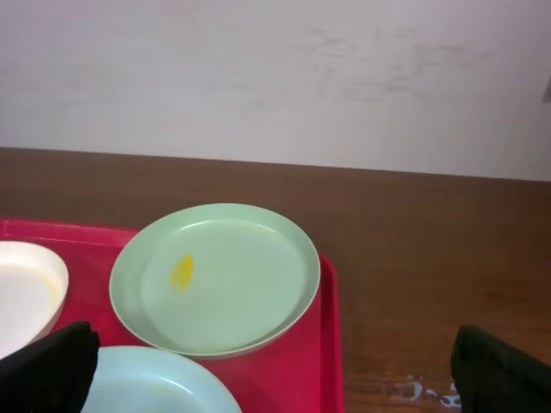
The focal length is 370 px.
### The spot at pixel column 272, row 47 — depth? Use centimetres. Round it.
Around 54 centimetres

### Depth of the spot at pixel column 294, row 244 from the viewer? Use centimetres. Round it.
Around 38 centimetres

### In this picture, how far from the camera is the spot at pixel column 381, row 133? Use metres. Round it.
Around 0.59 metres

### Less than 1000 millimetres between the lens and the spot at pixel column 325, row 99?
Yes

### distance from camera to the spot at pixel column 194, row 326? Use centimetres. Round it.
Around 30 centimetres

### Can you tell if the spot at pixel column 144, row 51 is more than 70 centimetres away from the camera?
No

